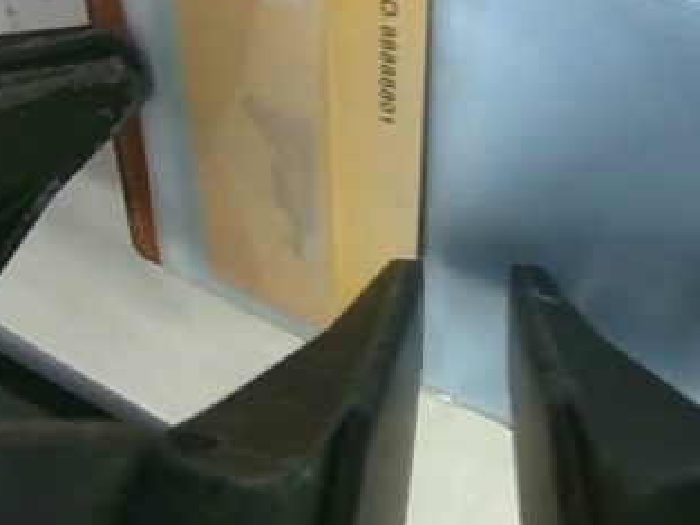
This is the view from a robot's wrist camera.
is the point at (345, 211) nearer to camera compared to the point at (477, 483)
yes

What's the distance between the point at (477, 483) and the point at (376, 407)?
12.1cm

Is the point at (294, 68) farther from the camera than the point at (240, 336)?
no

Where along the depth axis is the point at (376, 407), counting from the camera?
9.0cm

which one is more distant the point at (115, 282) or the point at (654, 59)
the point at (115, 282)

